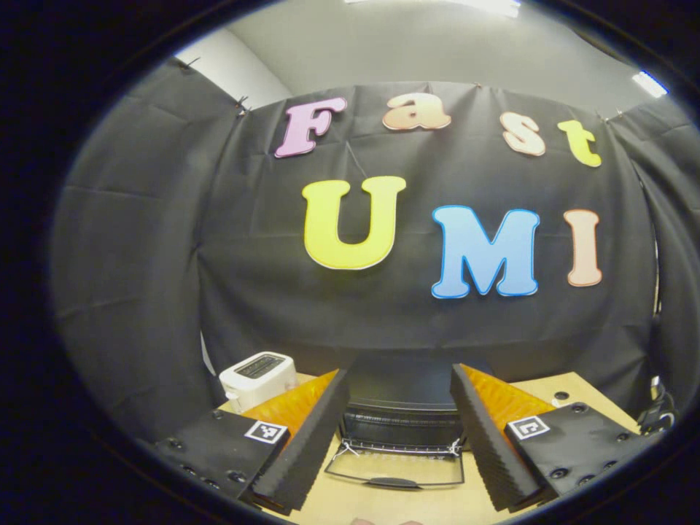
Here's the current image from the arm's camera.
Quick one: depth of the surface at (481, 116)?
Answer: 60.2 cm
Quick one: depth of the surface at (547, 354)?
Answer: 54.4 cm
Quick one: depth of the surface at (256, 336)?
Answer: 85.0 cm
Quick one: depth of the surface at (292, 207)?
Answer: 80.8 cm
